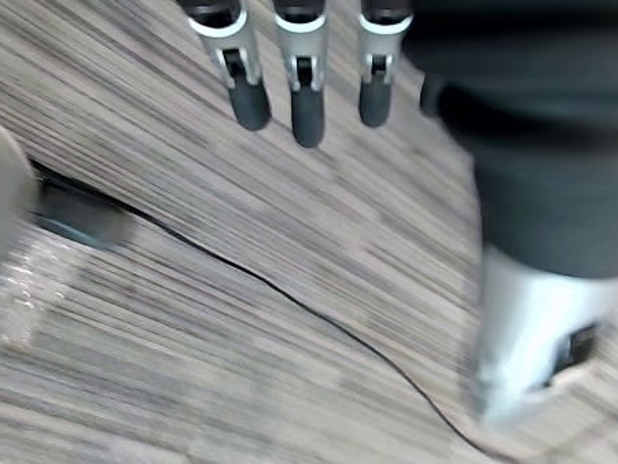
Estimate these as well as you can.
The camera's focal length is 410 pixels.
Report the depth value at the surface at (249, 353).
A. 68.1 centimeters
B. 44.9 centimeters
A. 68.1 centimeters
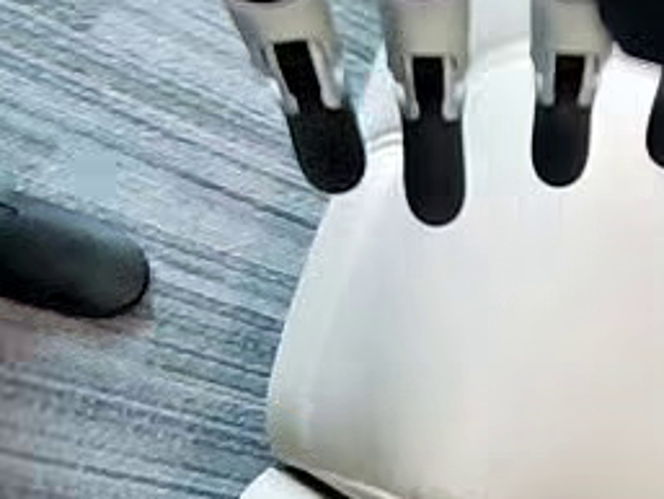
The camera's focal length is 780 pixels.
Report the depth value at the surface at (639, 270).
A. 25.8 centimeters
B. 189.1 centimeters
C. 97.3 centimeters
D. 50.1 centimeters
A. 25.8 centimeters
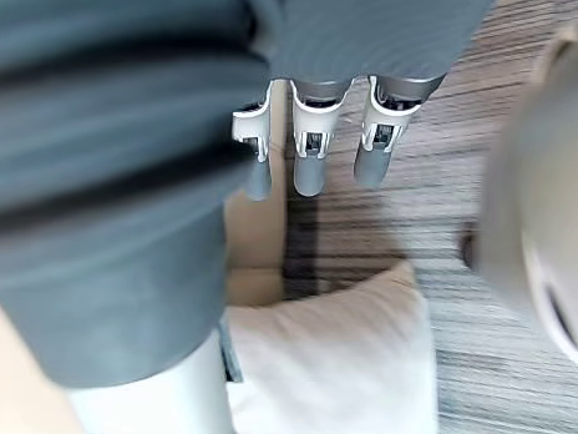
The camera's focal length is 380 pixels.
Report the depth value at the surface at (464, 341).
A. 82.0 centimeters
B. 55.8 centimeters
B. 55.8 centimeters
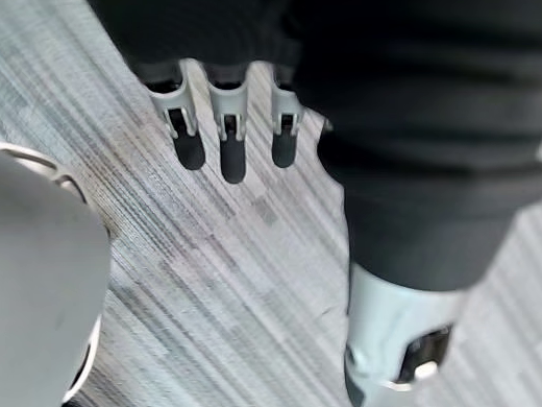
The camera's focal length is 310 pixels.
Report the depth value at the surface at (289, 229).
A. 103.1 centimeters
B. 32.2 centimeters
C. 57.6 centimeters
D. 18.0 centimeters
C. 57.6 centimeters
